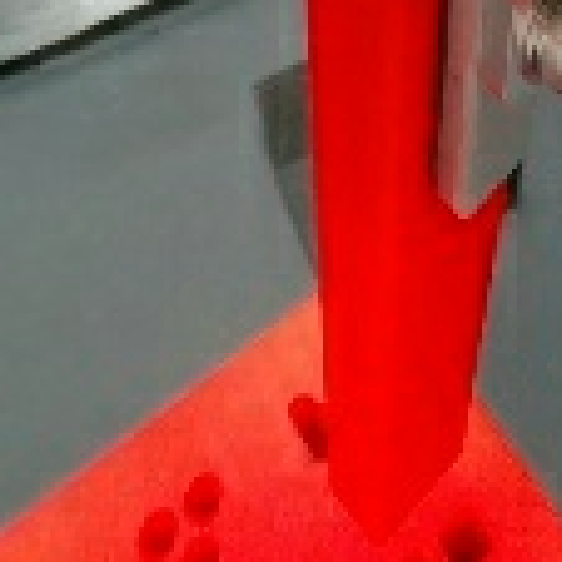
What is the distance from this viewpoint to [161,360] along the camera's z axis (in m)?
0.417

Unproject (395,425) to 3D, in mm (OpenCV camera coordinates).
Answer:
(28, 26, 186)

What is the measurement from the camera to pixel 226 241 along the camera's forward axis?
45.1 cm

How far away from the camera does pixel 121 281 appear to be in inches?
17.58

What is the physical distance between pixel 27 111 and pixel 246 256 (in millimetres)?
177

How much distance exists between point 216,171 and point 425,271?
329 mm

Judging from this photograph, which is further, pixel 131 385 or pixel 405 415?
pixel 131 385

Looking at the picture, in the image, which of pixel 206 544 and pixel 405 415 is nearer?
pixel 405 415

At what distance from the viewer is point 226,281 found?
43.7 centimetres

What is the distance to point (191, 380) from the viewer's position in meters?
0.409

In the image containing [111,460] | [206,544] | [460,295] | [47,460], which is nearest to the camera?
[460,295]

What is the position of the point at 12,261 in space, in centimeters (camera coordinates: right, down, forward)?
(-15.0, -0.8, 46.3)

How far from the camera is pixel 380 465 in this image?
0.195m

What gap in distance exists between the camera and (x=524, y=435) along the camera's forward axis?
0.369 metres

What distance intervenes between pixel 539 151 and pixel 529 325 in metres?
0.097

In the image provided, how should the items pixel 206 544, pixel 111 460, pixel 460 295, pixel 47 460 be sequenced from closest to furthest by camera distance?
1. pixel 460 295
2. pixel 206 544
3. pixel 111 460
4. pixel 47 460

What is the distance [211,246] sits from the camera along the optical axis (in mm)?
450

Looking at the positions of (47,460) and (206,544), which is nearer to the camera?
(206,544)

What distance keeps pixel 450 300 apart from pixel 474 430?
0.158 meters

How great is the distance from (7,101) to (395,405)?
41.9 cm

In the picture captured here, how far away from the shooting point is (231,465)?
1.073 feet

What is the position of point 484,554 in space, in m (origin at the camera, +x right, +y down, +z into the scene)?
(0.082, 0.082, 0.305)

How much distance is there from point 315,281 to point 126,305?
0.338ft
